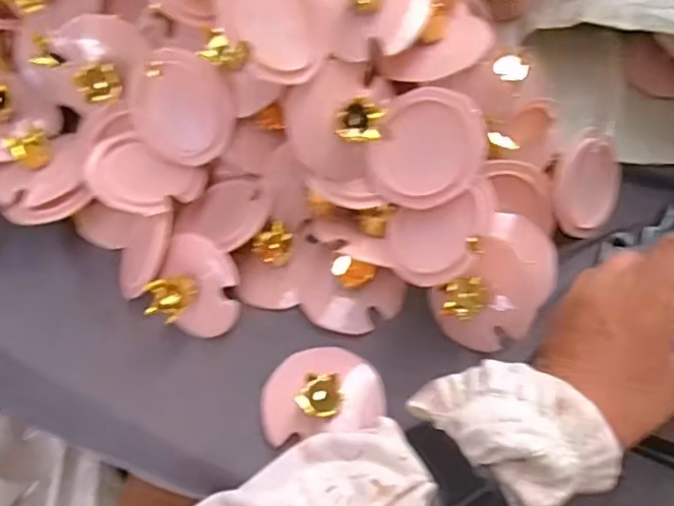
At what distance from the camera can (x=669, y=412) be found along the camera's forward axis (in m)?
0.301

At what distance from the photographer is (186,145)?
0.408 meters

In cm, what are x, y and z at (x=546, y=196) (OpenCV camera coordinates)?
(14.4, -3.9, 40.2)

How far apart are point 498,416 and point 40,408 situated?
13.58 inches

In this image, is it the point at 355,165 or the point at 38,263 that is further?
the point at 38,263

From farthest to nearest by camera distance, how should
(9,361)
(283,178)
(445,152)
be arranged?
(9,361) → (283,178) → (445,152)

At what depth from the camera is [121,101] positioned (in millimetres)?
412

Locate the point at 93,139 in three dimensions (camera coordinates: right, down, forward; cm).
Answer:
(-16.7, -7.8, 40.9)

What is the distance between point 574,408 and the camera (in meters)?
0.287

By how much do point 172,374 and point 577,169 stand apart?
12.47 inches

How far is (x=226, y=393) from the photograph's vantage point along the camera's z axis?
0.406 metres

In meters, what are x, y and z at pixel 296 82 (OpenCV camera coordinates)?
(-0.024, -0.102, 0.355)

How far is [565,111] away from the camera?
477mm

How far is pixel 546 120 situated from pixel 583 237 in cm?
8.9

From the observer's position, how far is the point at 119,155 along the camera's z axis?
413mm

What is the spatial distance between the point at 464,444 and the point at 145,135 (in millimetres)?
296

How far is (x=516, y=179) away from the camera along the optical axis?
0.397 metres

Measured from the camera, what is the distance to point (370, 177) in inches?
15.42

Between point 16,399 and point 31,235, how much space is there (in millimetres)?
125

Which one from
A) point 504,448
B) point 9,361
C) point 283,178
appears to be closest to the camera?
point 504,448

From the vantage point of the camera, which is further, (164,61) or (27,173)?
(27,173)

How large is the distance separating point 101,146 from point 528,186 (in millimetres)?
294

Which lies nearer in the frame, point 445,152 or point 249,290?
point 445,152
